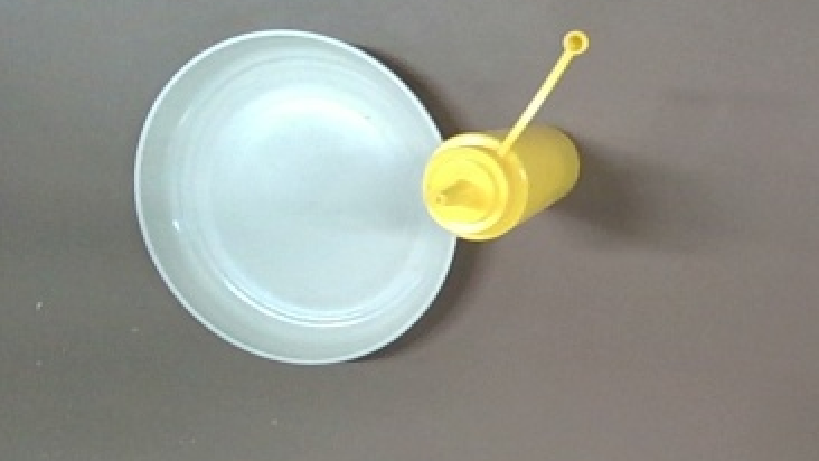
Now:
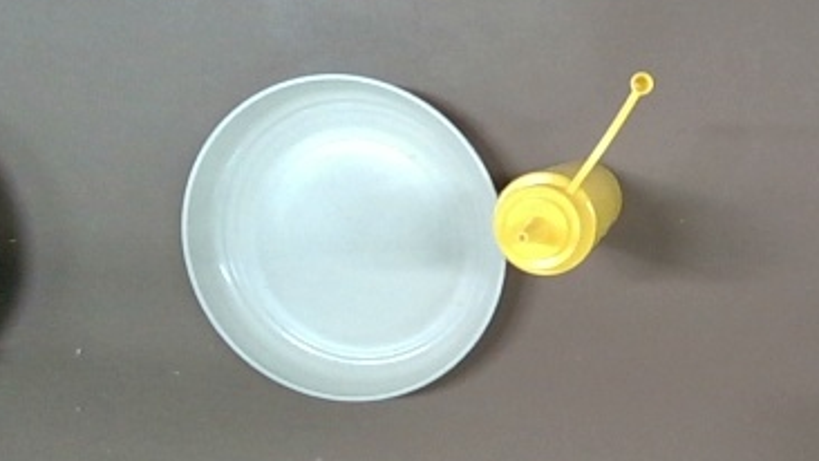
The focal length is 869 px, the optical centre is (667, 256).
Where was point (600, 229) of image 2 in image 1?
[541, 194]
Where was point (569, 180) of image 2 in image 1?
[499, 142]
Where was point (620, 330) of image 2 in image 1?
[577, 300]
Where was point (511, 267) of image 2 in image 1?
[467, 233]
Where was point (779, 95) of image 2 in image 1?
[744, 61]
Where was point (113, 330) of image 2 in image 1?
[71, 285]
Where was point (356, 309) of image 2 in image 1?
[311, 272]
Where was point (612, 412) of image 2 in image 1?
[567, 384]
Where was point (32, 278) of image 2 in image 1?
out of view
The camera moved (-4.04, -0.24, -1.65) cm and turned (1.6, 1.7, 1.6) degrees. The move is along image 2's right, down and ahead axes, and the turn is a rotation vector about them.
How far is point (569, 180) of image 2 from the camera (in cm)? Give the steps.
In image 1: (499, 142)
Lens distortion: small
Corrected for the turn = (499, 142) rotated by (-1.6, -1.7, -1.6) degrees = (470, 171)
Disparity in x = 470 - 569 = -99 px
Pixels from centre = 470 - 667 = -197 px
Depth = (focal length · move right - pixels from centre · move ahead) / disparity = (869 · (-4.04) - (-197) · (-1.65)) / (-99) = (-3510.76 - 325.05) / (-99) = -3835.81 / (-99) = 38.7 cm
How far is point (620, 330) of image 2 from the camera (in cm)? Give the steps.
In image 1: (577, 300)
Lens distortion: small
Corrected for the turn = (577, 300) rotated by (-1.6, -1.7, -1.6) degrees = (552, 327)
Disparity in x = 552 - 620 = -68 px
Pixels from centre = 552 - 667 = -115 px
Depth = (focal length · move right - pixels from centre · move ahead) / disparity = (869 · (-4.04) - (-115) · (-1.65)) / (-68) = (-3510.76 - 189.75) / (-68) = -3700.51 / (-68) = 54.4 cm
